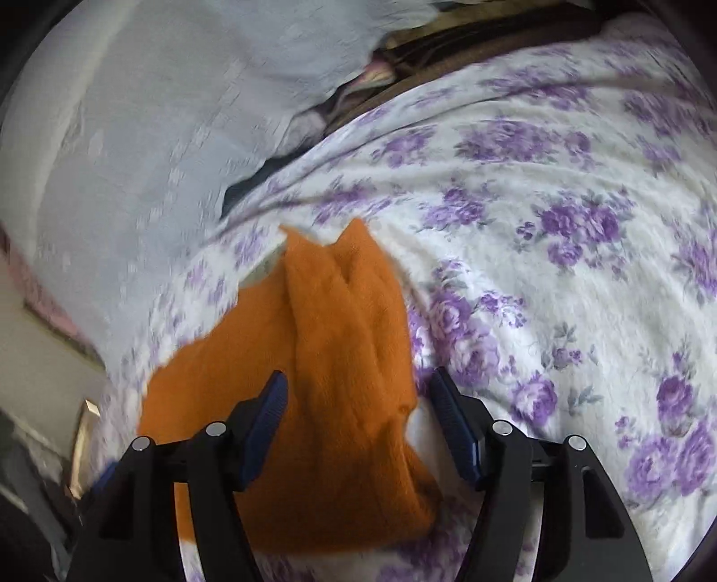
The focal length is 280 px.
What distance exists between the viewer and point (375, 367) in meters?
0.103

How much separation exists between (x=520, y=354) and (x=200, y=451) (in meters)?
0.108

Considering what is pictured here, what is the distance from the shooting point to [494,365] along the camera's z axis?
90 mm

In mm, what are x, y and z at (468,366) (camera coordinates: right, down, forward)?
(41, 23, 97)

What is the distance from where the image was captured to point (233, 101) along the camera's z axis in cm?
38.2

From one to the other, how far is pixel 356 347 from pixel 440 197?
0.398ft

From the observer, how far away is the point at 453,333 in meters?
0.109

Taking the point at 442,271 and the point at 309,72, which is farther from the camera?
the point at 309,72

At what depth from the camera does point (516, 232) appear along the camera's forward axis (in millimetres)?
120

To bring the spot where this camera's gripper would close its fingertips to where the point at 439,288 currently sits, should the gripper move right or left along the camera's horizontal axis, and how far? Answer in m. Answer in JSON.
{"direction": "right", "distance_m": 0.036}

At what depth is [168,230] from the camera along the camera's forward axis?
0.562 meters

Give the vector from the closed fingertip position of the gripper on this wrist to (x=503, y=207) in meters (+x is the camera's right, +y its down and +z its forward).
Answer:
(0.078, -0.090, 0.003)

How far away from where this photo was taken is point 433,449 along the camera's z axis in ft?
0.281

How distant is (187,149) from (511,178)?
61.1 cm

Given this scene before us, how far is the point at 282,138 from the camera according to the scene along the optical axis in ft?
1.479

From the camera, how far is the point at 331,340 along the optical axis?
0.392 ft

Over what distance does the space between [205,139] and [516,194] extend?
58.8 centimetres

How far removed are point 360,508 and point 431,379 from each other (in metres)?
0.056

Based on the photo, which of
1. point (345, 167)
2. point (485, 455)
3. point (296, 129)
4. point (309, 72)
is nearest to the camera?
point (485, 455)

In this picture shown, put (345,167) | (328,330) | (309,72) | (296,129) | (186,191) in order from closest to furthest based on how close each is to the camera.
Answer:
(328,330), (345,167), (309,72), (296,129), (186,191)

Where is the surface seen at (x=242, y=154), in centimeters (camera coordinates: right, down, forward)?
(-24.6, -31.3, 47.5)

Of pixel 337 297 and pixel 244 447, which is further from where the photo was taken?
pixel 337 297

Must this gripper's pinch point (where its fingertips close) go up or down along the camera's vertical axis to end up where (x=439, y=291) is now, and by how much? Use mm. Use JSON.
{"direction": "up", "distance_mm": 43}

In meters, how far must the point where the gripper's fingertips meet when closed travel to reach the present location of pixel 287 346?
0.050

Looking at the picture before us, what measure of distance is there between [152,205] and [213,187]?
18.5cm

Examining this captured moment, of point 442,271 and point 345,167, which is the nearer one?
point 442,271

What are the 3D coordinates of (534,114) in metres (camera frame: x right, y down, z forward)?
(0.129, -0.140, 0.136)
